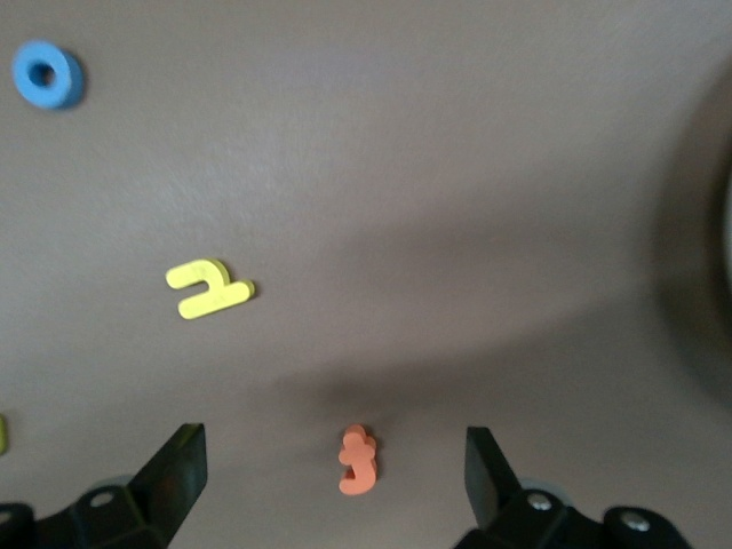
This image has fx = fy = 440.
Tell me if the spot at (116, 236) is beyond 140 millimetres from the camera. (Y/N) Y
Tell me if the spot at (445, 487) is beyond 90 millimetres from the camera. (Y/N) Y
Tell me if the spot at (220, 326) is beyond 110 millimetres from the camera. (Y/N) Y
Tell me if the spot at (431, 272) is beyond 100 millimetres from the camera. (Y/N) Y
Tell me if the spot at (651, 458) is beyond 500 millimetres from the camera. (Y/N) N
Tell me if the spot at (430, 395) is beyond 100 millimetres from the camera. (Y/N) Y
